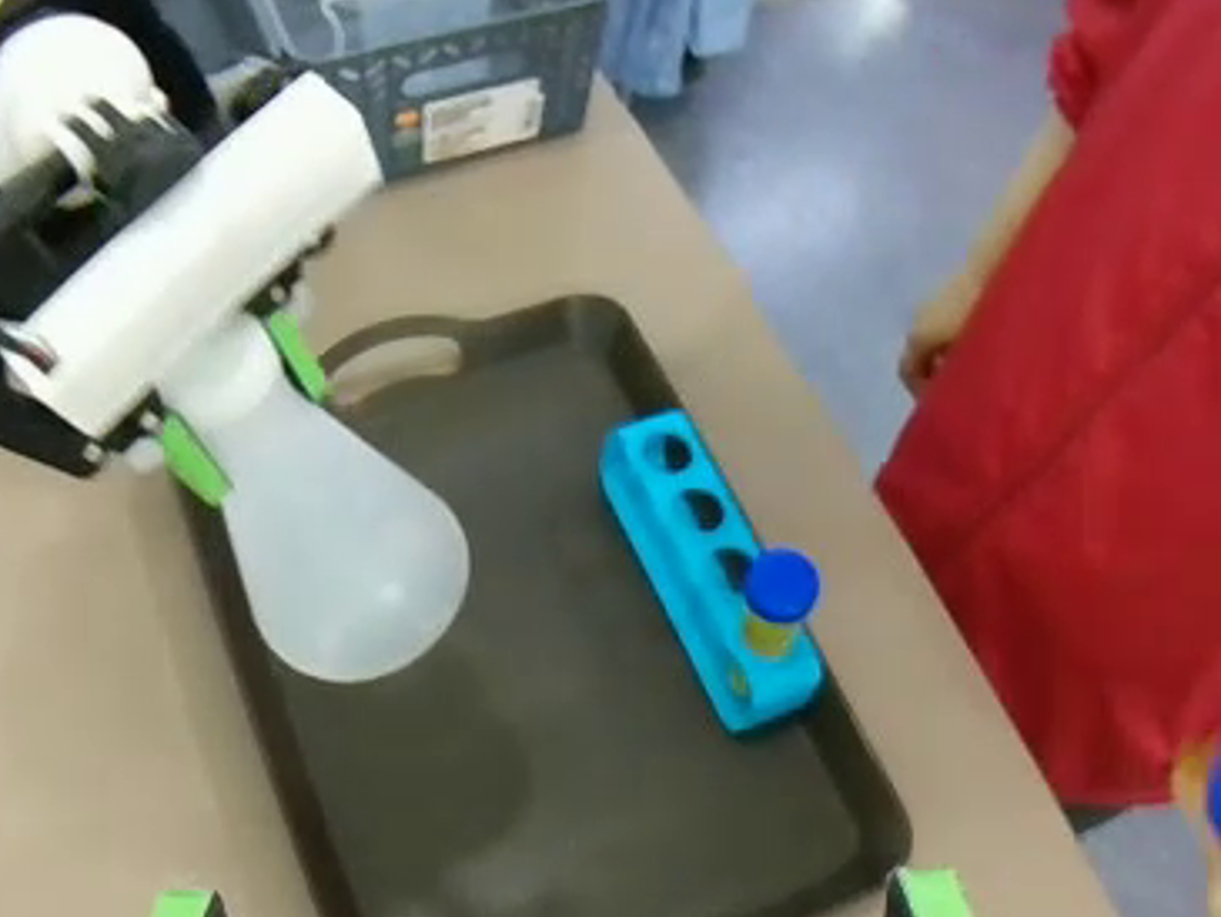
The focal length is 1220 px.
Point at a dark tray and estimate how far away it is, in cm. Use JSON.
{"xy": [533, 828], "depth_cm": 59.9}
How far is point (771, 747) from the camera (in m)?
0.62
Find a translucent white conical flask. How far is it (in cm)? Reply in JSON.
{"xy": [356, 560], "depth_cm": 40.6}
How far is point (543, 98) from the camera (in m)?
0.79
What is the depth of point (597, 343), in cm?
73.5
